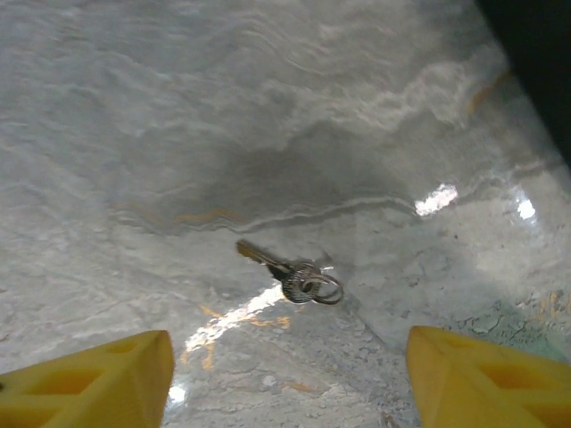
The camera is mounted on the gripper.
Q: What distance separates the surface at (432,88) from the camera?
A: about 11 cm
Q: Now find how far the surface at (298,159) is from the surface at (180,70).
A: about 5 cm
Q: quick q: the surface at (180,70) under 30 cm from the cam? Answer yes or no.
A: yes
